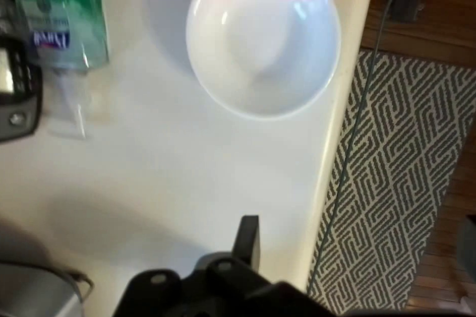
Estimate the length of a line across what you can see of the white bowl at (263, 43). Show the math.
True span ~ 13.3 cm
Edge pixels: (189, 59), (338, 59)
Span in pixels = 338 - 189 = 149 px
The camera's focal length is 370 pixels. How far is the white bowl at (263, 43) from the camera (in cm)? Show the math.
Distance = focal length * true span / span in pixels = 370 * 13.3 / 149 = 33.0 cm
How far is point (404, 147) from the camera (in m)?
1.336
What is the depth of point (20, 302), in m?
0.373
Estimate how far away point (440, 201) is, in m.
1.426
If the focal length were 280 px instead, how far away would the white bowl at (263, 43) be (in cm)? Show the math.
Distance = focal length * true span / span in pixels = 280 * 13.3 / 149 = 25.0 cm
